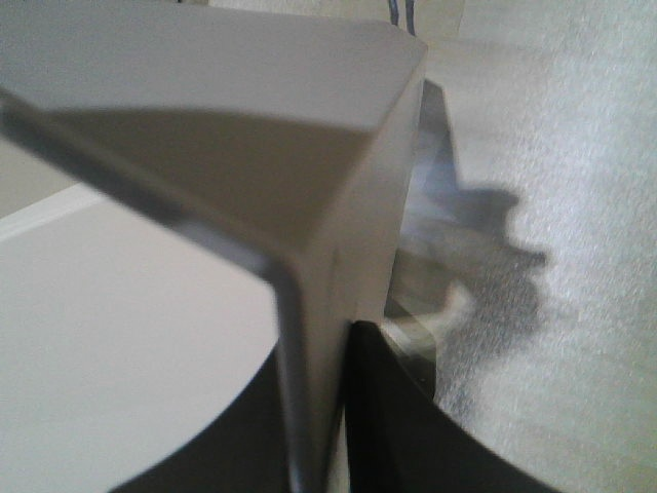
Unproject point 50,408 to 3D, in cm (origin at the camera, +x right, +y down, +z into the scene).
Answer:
(-13.9, 8.9, 25.6)

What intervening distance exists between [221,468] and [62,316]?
25.9cm

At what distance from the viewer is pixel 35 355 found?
10.78 inches

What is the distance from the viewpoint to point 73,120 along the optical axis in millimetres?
75

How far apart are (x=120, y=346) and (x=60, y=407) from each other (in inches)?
1.53

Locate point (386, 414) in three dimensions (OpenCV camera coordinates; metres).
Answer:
(0.009, 0.029, 0.079)

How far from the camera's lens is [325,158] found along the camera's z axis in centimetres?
8.0

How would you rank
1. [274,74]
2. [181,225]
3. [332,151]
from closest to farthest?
[181,225]
[332,151]
[274,74]

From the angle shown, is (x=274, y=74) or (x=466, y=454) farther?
(x=274, y=74)

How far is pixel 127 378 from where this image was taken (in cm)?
25.8

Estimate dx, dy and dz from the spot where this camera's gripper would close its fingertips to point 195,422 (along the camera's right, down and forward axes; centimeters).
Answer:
(-6.2, 6.0, 11.8)

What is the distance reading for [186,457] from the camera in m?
0.066

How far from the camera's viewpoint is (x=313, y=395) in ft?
0.301

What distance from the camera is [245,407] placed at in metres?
0.080

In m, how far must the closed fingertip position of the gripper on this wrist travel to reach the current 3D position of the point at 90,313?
0.210

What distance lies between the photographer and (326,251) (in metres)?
0.073

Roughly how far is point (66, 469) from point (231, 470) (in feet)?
0.731

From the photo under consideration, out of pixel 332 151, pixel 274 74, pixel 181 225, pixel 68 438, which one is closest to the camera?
pixel 181 225

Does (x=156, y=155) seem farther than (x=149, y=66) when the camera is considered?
No

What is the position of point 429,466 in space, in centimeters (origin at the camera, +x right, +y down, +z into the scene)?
(1.3, 3.0, 6.4)

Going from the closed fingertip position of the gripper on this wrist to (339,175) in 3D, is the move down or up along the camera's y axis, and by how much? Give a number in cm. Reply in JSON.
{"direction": "up", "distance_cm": 3.8}

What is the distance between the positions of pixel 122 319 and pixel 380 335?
0.692ft

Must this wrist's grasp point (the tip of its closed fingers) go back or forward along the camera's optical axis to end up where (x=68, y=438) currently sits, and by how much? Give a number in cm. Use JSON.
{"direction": "forward", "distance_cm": 12.6}

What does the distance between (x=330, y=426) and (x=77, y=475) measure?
18.4 cm

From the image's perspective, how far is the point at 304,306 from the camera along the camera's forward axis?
6.3cm

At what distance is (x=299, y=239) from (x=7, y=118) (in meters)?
0.040
